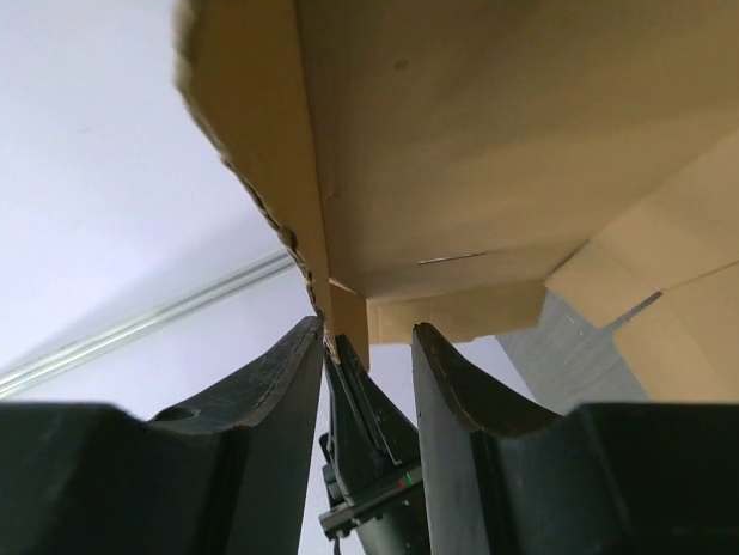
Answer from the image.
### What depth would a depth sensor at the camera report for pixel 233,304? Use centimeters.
80.9 cm

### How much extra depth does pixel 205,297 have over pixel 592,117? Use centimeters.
62.8 cm

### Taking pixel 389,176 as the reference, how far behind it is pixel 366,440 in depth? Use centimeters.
7.7 cm

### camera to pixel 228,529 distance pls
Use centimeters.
6.4 cm

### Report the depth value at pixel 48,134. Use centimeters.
50.1 cm

